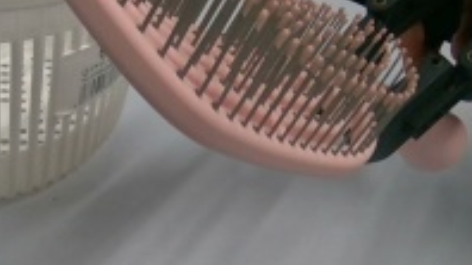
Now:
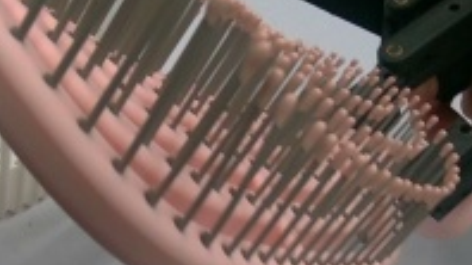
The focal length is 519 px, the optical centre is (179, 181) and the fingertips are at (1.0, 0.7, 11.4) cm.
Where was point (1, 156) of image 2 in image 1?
[30, 134]
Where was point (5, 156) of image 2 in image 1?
[35, 133]
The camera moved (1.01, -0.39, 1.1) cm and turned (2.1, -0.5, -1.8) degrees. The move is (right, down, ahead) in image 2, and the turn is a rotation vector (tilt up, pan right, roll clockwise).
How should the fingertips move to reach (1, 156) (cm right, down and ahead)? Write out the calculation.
Match in image 1: (30, 134)
Lens distortion: small
With the camera's turn undone = (30, 134) rotated by (-2.1, 0.5, 1.8) degrees = (37, 149)
Parallax in x = 37 - 1 = 36 px
Pixels from centre = 37 - 179 = -142 px
Depth = (focal length * move right - pixels from centre * move ahead) / parallax = (519 * 1.01 - (-142) * 1.1) / 36 = (524.19 - (-156.2)) / 36 = 680.39 / 36 = 18.9 cm
Right of the camera = (x - centre x) * depth / focal length = (1 - 179) * 18.9 / 519 = -6.5 cm
Down from the camera = (y - centre y) * depth / focal length = (156 - 181) * 18.9 / 519 = -0.9 cm
Offset = (right, down, depth) - fingertips = (-6.5, -0.9, 18.9) - (1.0, 0.7, 11.4) = (-7.5, -1.6, 7.5) cm
Between the fingers? no
